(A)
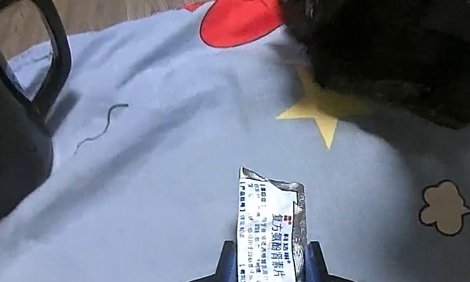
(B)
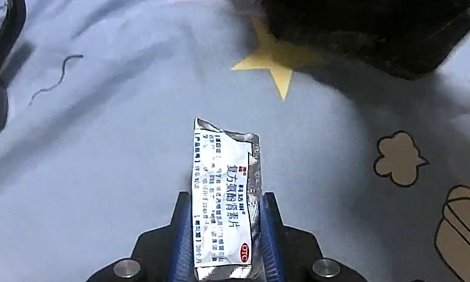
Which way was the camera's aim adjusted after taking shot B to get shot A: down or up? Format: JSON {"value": "up"}
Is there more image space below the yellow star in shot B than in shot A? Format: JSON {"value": "yes"}
